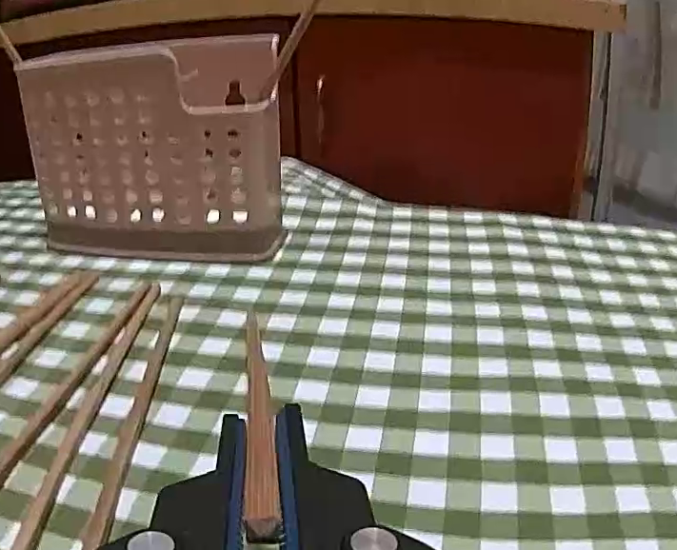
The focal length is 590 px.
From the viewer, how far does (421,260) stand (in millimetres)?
392

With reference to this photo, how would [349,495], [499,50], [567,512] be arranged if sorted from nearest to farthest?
[349,495] → [567,512] → [499,50]

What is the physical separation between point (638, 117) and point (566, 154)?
85.3 centimetres

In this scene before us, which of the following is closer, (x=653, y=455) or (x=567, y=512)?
(x=567, y=512)

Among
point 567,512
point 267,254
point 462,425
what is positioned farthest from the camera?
point 267,254

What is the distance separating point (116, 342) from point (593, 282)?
300mm

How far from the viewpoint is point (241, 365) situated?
0.933ft

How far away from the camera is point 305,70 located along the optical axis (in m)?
0.70

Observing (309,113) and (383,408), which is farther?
(309,113)

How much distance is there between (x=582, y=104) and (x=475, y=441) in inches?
21.88

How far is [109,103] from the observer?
13.51 inches

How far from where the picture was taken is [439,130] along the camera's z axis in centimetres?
70.3

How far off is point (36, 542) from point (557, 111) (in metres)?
0.68

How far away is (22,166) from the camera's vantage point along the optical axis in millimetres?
846

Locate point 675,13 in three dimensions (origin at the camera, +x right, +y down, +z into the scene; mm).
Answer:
(878, -653, 1197)

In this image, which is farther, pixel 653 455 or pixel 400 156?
pixel 400 156

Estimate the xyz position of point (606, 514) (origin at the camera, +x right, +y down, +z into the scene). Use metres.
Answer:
(0.106, 0.090, 0.196)

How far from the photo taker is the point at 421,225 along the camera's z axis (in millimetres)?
443

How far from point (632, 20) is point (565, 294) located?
1.25 meters

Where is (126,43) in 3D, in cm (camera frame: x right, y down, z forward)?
(-28.3, -32.3, 72.2)

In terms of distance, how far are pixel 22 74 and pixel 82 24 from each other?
43.9 centimetres

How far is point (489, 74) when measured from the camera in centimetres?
65.8

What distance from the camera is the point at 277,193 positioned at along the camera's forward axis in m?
0.39
